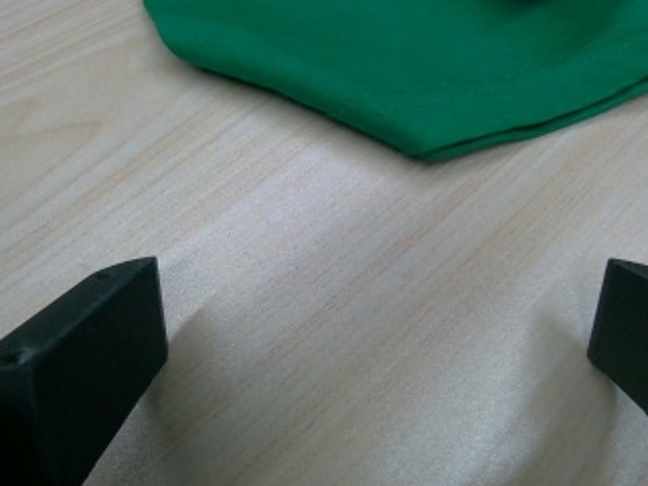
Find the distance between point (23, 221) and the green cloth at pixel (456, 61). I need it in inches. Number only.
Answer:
5.0
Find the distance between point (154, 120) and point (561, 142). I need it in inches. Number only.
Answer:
4.5
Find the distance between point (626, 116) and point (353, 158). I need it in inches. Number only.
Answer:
3.2
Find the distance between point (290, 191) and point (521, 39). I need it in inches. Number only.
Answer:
3.5
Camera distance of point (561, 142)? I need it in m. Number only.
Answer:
0.120
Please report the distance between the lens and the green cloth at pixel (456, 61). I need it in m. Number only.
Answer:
0.132
